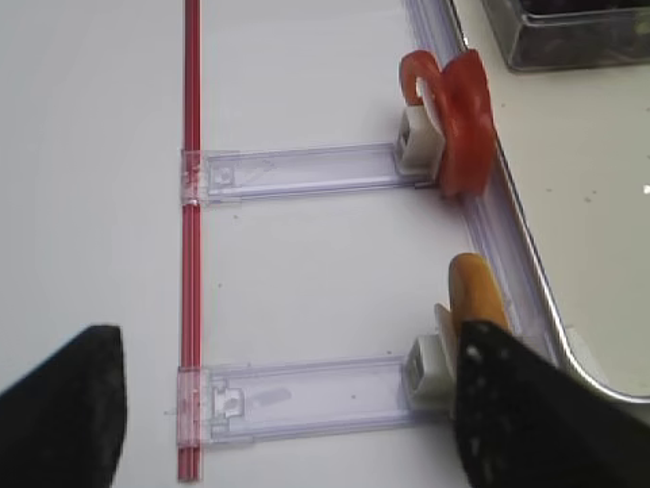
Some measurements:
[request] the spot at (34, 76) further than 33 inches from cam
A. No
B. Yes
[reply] A
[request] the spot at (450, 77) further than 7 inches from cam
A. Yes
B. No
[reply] A
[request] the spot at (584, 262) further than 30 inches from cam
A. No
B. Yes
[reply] A
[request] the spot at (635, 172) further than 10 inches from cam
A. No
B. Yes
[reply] B
